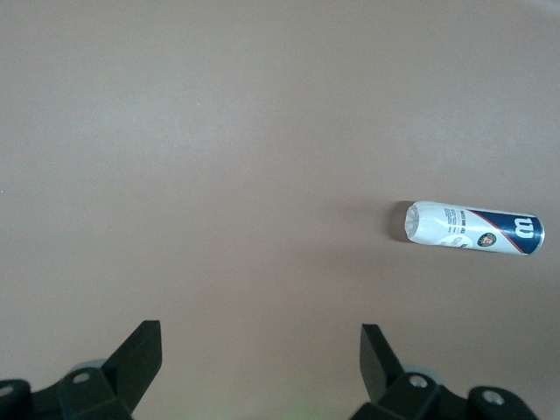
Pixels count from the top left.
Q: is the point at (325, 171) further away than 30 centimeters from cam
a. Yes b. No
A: a.
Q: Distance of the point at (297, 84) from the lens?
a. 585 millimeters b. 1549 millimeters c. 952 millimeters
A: a.
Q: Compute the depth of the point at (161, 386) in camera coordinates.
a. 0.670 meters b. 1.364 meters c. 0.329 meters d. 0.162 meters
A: a.
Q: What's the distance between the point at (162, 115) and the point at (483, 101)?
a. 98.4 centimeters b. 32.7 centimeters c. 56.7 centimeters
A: c.
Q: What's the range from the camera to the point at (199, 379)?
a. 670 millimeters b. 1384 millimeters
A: a.
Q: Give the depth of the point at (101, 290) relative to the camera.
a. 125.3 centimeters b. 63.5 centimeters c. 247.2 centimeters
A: b.
